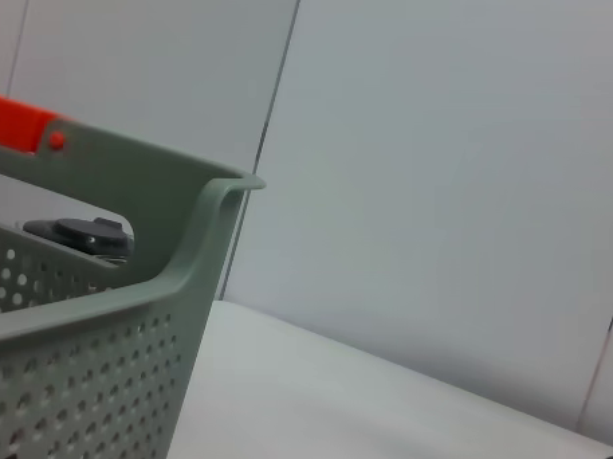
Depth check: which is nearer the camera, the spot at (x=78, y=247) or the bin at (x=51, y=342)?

The bin at (x=51, y=342).

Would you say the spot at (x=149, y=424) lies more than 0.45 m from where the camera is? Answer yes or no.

No.

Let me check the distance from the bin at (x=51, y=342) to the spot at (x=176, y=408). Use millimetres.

126 mm.

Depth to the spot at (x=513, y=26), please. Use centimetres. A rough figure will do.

80 cm.

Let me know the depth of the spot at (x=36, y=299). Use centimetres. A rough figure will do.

40 cm.

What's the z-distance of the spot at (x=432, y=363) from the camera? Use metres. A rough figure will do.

0.85 m.

